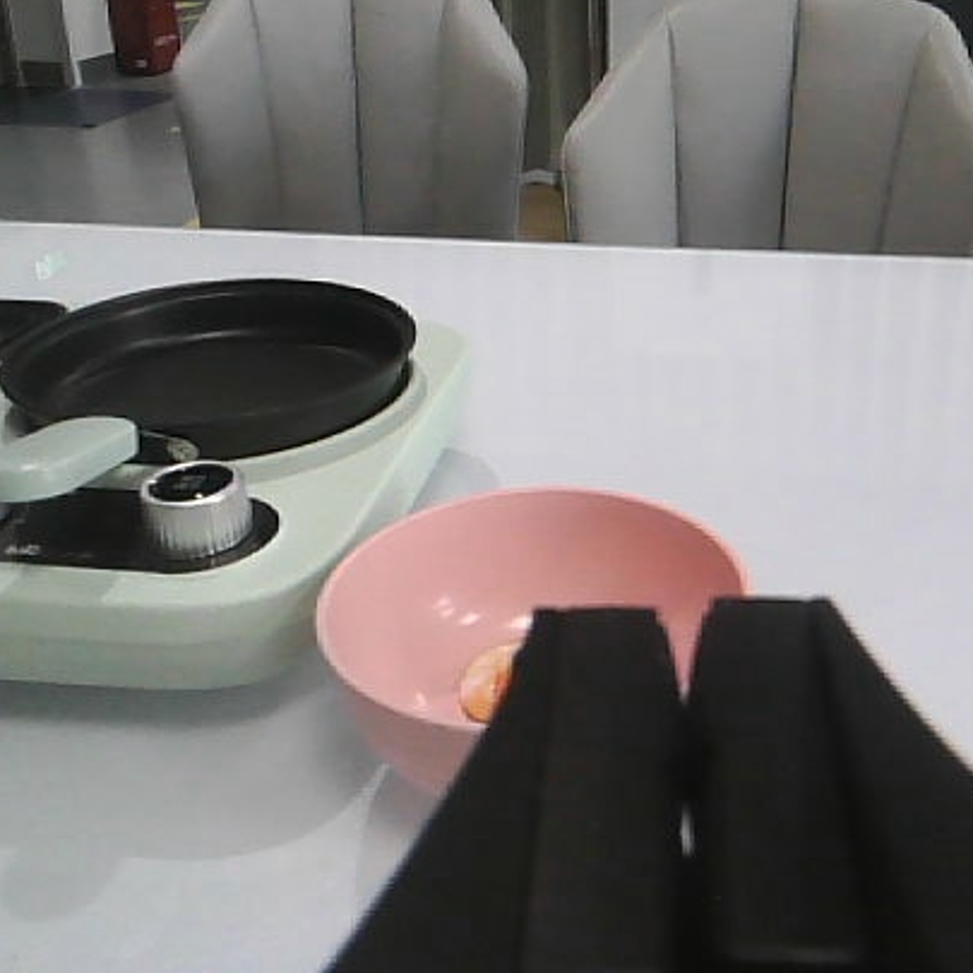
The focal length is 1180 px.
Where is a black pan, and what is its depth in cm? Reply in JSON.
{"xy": [222, 366], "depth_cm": 53.8}
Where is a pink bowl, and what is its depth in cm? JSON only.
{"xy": [448, 587], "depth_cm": 40.8}
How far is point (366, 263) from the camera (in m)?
0.868
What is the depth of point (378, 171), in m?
1.796
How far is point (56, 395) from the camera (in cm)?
49.4
